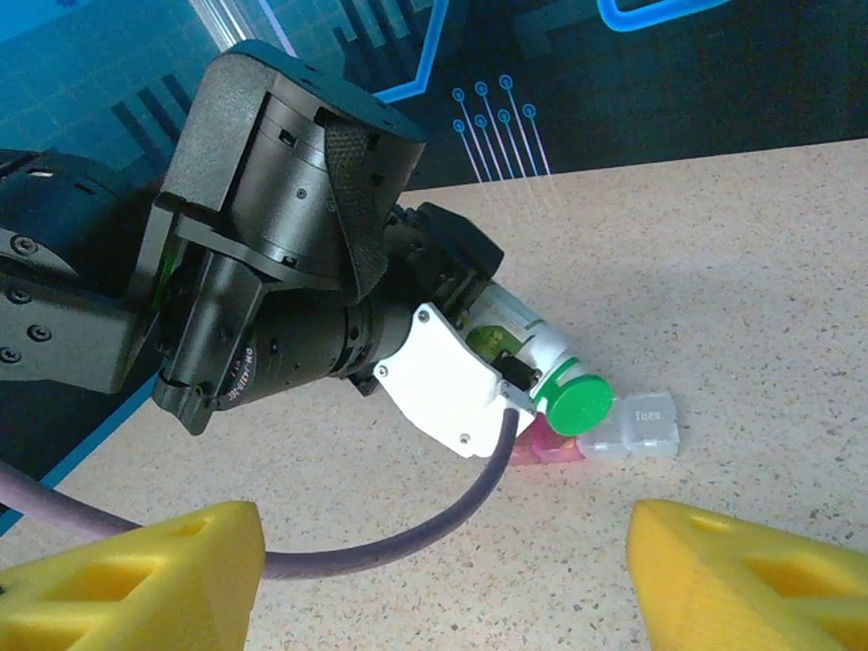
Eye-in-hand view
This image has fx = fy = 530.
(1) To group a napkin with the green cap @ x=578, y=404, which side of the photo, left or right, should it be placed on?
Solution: right
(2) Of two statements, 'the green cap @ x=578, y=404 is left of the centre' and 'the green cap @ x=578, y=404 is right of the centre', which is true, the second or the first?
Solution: the second
